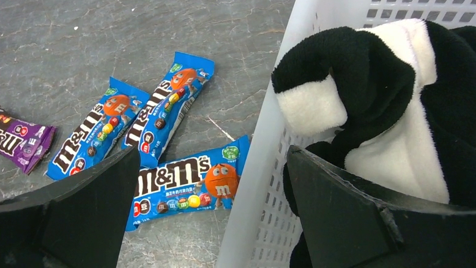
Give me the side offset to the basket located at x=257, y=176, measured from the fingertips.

Right 25 mm.

